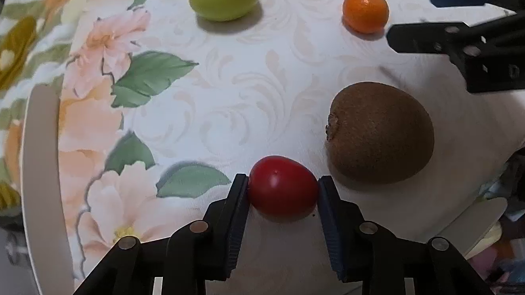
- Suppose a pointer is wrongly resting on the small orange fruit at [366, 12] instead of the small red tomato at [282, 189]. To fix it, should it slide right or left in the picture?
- Left
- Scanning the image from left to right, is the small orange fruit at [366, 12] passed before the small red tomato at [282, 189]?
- No
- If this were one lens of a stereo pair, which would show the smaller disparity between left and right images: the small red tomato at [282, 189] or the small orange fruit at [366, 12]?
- The small orange fruit
